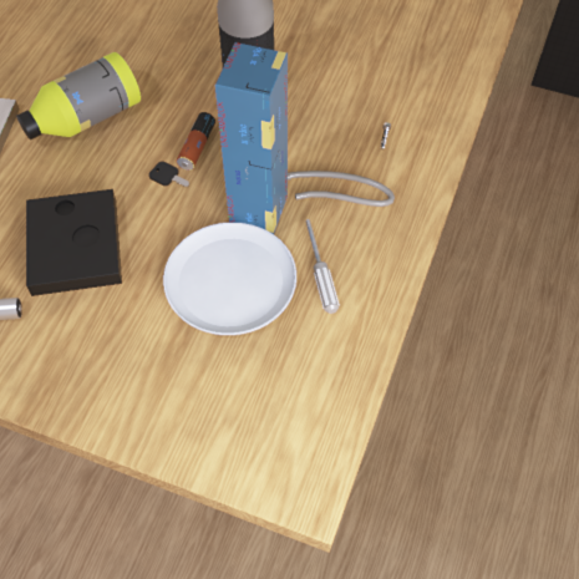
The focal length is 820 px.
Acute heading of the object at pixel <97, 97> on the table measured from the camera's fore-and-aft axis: 54°
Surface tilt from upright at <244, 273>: 90°
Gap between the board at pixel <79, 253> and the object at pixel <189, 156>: 7.7 centimeters
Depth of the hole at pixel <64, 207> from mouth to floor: 0.5 centimeters
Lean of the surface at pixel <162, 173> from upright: 89°
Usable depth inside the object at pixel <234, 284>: 0.9 centimeters
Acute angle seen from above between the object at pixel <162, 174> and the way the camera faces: 58°
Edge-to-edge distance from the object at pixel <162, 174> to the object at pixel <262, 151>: 5.9 centimeters
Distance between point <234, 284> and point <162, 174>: 16.4 centimeters
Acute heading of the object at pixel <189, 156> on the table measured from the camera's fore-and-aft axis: 17°
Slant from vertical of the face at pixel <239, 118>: 0°
